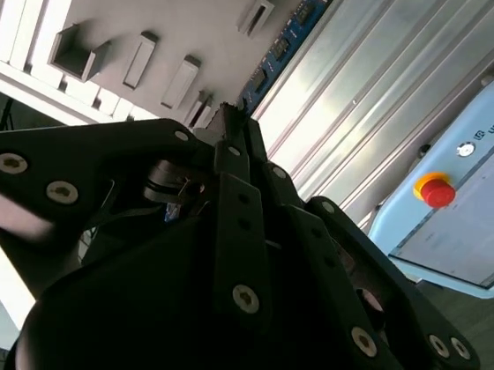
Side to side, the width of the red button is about 0.03 meters.
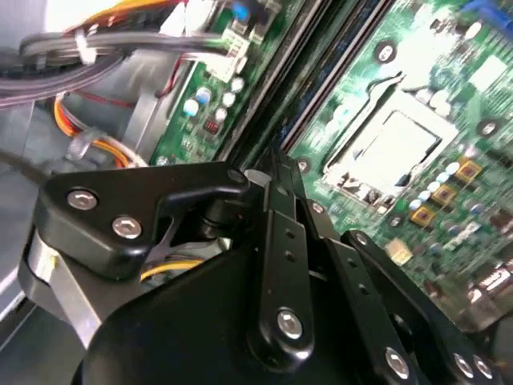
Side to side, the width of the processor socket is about 0.07 meters.
